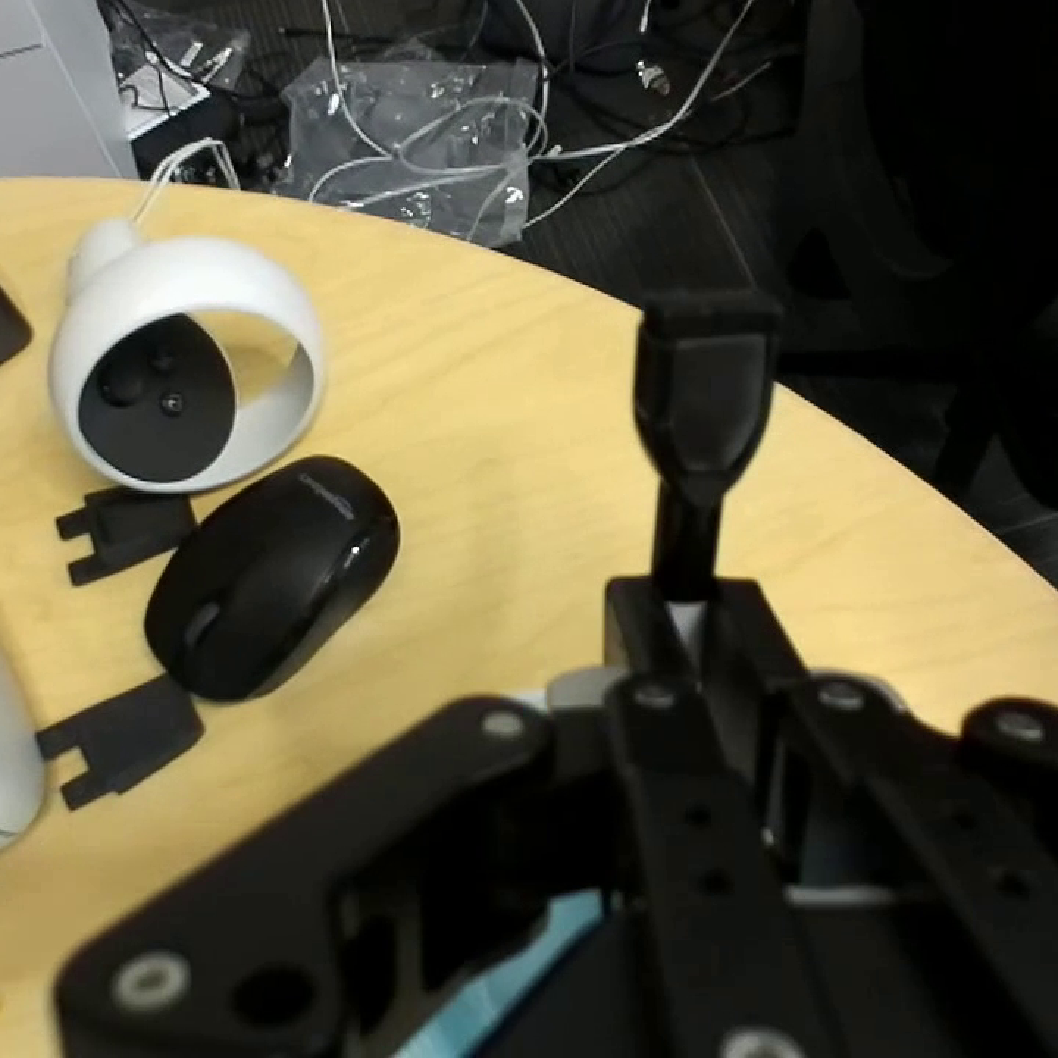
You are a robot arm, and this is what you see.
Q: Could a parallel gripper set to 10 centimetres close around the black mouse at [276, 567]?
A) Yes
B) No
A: A) Yes
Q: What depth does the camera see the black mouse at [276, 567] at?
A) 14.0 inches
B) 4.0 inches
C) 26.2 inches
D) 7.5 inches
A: A) 14.0 inches
